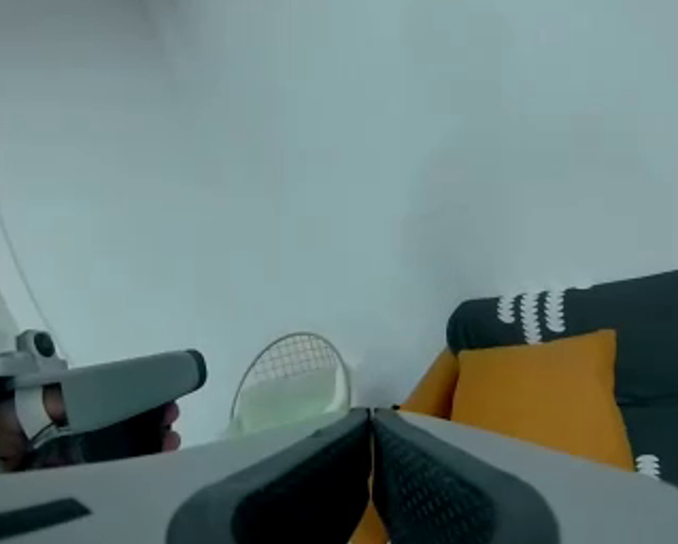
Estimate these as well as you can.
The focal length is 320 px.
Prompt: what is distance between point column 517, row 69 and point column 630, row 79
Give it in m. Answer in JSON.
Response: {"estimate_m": 0.246}

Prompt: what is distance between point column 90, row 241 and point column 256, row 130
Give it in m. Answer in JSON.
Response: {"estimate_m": 0.783}

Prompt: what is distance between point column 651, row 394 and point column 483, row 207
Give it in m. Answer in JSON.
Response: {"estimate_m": 0.646}

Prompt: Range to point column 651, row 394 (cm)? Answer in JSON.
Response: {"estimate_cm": 55.1}

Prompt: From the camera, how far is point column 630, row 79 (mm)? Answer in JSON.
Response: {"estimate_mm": 430}

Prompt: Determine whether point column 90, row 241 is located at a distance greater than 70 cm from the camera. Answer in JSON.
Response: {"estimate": true}

